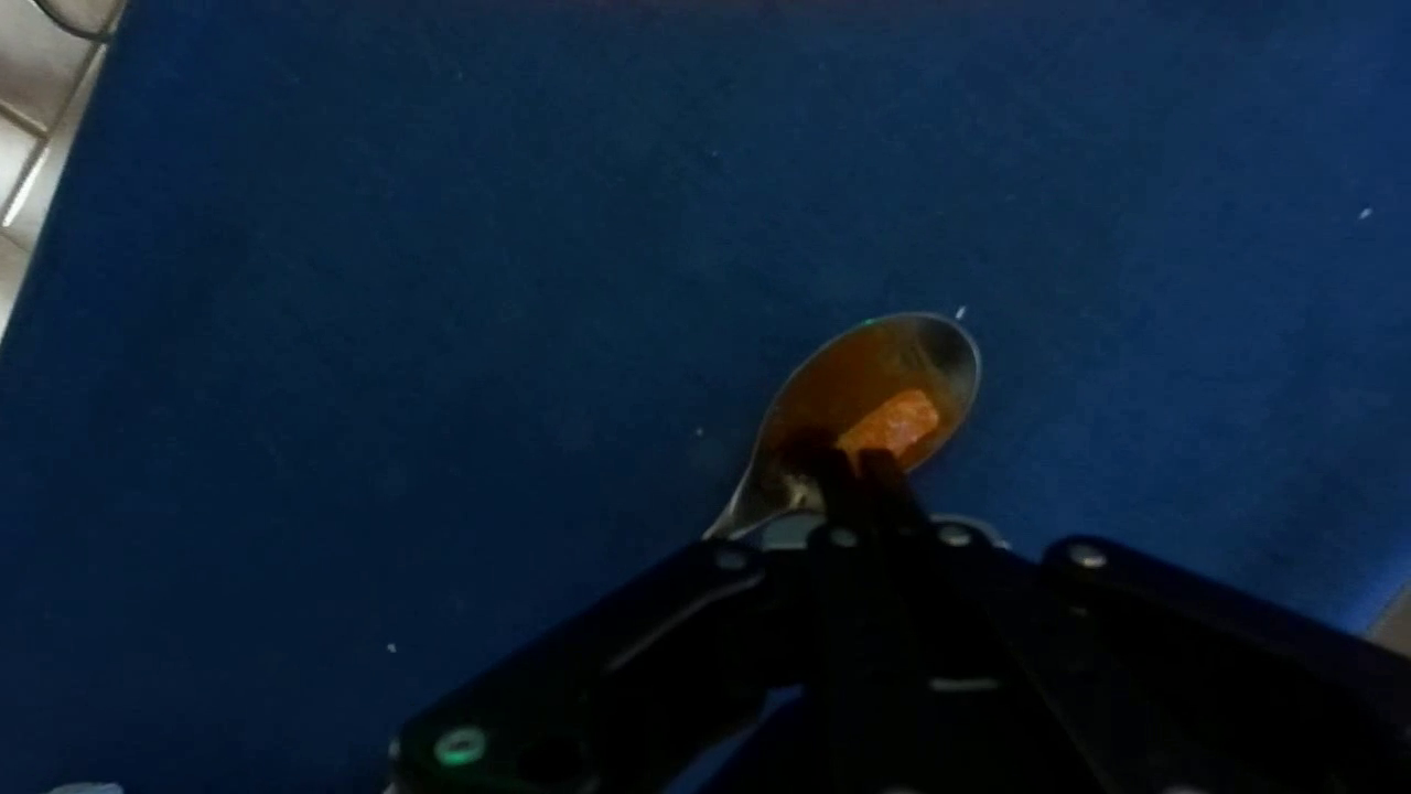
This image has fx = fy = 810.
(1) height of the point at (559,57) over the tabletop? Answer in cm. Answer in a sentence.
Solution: Its height is 0.0 centimeters.
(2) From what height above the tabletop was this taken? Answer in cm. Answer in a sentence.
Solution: The camera is at 19.0 centimeters.
